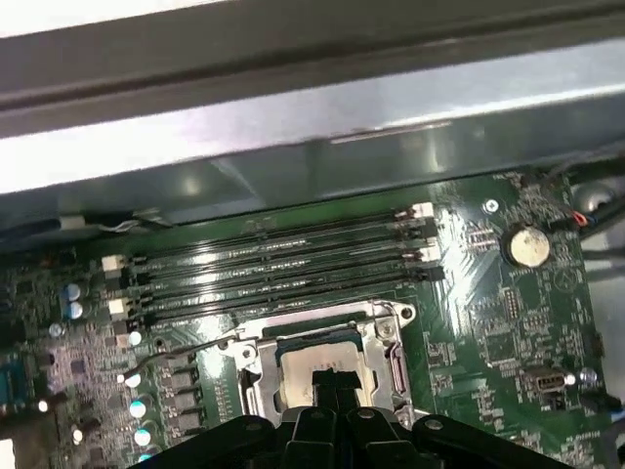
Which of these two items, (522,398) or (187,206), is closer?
(187,206)

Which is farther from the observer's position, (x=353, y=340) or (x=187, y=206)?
(x=353, y=340)

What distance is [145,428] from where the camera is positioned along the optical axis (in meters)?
0.191

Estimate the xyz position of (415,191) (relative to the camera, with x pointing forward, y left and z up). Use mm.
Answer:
(200, -54, 25)

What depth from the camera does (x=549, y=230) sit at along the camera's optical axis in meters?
0.202

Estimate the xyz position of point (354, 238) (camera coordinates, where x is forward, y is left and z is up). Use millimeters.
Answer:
(198, -22, 0)

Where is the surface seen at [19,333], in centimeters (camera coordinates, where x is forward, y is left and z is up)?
(19.4, 14.9, -4.8)

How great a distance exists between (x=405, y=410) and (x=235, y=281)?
10.8 centimetres

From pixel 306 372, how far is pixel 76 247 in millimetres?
134

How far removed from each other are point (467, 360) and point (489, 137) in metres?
0.126

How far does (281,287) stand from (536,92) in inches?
6.32

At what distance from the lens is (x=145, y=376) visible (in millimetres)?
196

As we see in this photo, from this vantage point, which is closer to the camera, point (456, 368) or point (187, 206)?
point (187, 206)

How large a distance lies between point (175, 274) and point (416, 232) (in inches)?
4.82

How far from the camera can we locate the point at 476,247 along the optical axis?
0.201 metres

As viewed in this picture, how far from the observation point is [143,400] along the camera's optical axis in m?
0.192

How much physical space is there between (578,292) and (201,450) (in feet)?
0.658

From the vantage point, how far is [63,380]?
197 millimetres

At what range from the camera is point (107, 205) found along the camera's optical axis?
147 millimetres

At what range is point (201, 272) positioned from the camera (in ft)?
0.648

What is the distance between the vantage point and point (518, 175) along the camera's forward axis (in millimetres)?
202
